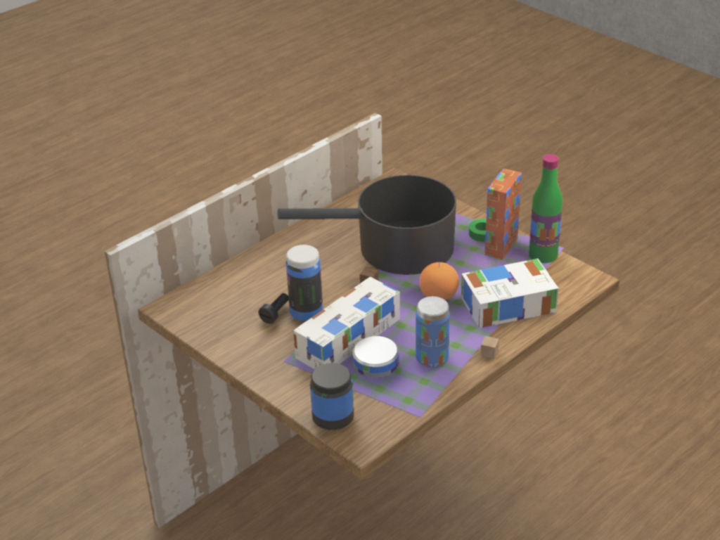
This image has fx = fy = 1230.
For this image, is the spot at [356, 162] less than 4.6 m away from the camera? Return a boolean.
true

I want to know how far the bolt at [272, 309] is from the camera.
2.34 m

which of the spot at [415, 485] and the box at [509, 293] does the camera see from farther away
the spot at [415, 485]

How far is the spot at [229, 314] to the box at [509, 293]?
0.54 m

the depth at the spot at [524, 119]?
4.31 m

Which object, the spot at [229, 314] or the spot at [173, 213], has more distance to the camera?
the spot at [173, 213]

